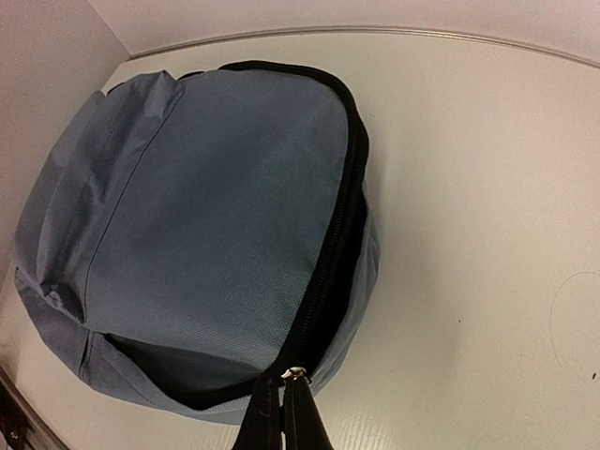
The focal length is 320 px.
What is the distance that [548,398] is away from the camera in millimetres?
191

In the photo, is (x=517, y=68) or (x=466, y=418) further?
(x=517, y=68)

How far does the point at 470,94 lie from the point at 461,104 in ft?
0.078

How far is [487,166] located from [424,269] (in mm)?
134

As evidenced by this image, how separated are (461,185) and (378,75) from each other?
189mm

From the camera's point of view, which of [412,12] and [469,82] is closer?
[469,82]

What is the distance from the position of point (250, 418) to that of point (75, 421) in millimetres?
421

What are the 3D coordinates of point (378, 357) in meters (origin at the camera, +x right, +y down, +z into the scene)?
(0.073, 0.113, 0.255)

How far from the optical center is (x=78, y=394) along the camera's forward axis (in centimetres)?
32.0

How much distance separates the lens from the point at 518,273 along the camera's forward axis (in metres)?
0.244

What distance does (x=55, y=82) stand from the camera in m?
0.522

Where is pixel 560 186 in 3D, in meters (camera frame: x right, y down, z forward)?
(0.282, -0.042, 0.259)

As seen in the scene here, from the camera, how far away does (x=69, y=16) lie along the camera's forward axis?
50.0 cm

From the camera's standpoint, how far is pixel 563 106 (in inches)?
11.39

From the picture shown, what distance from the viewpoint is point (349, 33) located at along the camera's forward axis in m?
0.439

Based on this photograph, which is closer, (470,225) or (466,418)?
(466,418)

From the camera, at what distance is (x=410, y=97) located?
0.355 metres
